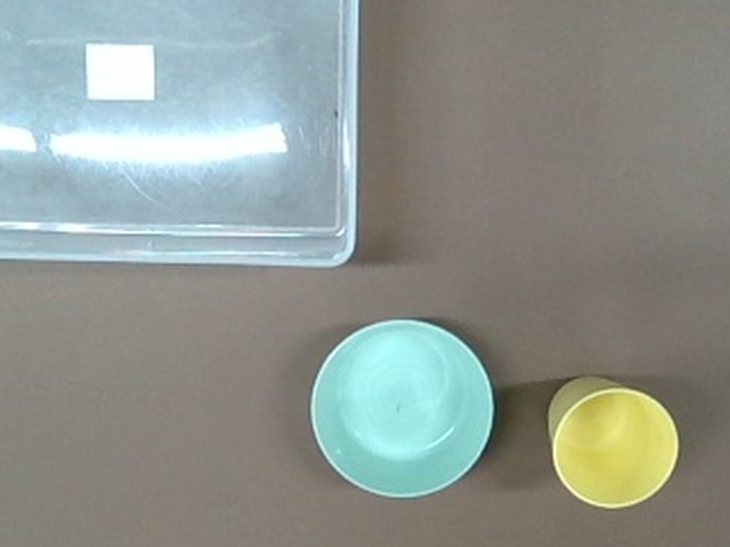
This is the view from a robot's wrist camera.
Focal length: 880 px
What's the distance from my viewpoint to point (533, 523) in cm?
62.2

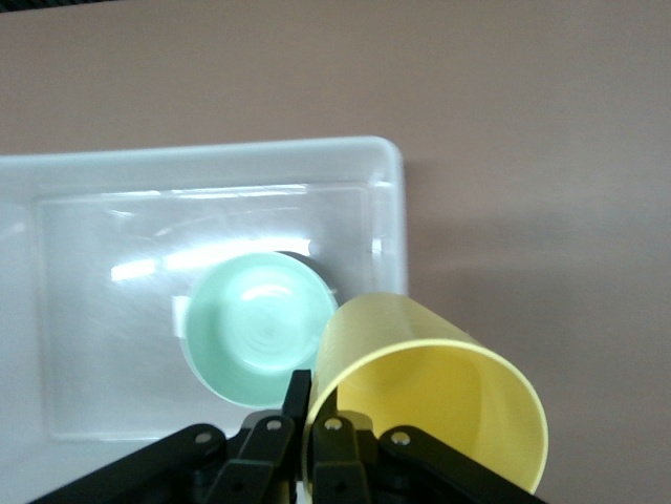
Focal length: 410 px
What's the distance from my viewpoint to point (402, 18) in cm?
34.4

